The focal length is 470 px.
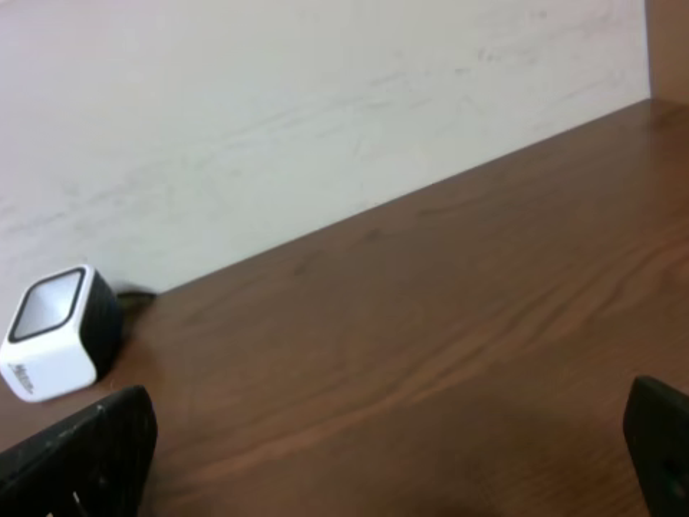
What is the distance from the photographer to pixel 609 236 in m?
0.39

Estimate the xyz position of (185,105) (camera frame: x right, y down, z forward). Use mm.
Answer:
(-171, -166, 518)

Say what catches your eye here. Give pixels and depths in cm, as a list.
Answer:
- scanner (56,333): 46.6 cm

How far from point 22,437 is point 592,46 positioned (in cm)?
75.3

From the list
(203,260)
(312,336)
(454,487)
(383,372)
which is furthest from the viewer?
(203,260)

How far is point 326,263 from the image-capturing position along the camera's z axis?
0.53m

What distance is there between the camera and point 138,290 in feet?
1.99

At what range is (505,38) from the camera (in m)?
0.54

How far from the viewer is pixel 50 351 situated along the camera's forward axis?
0.46m

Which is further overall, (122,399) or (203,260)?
(203,260)

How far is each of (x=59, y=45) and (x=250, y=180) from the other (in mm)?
224

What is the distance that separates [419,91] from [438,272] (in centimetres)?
24.0

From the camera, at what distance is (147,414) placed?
9.6 cm

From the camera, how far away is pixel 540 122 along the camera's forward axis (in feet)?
1.93

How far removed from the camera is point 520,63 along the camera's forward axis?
55.1cm

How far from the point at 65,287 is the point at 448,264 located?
403 mm

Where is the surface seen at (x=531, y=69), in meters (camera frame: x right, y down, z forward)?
(0.232, -0.234, 0.557)

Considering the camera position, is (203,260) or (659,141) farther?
(203,260)
